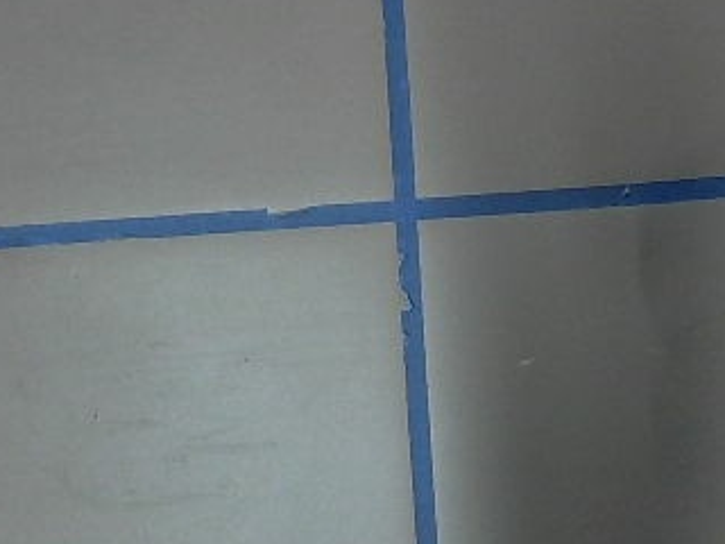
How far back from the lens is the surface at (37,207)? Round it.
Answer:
50 centimetres.
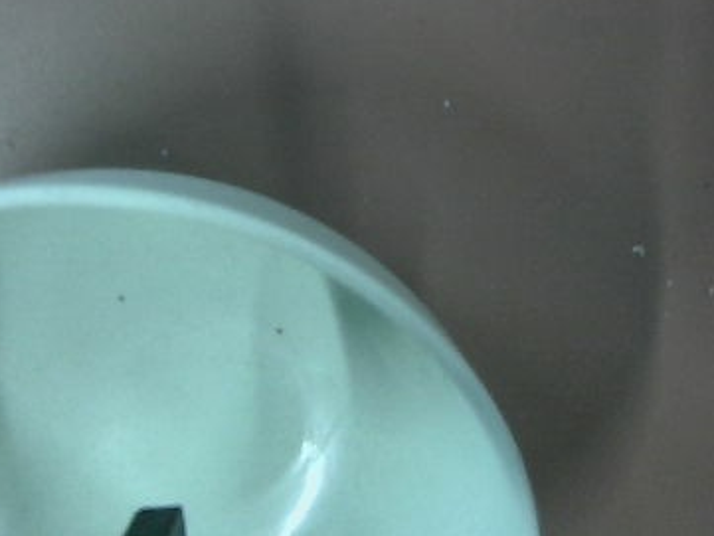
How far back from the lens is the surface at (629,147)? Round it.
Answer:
18 centimetres.
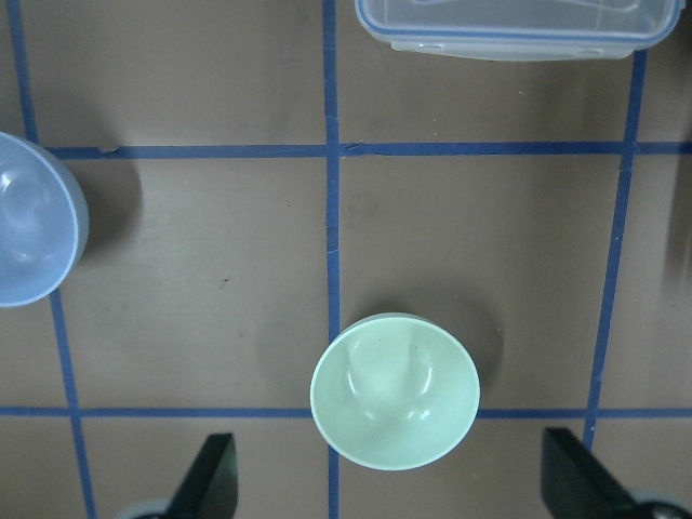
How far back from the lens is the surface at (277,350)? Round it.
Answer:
45 centimetres.
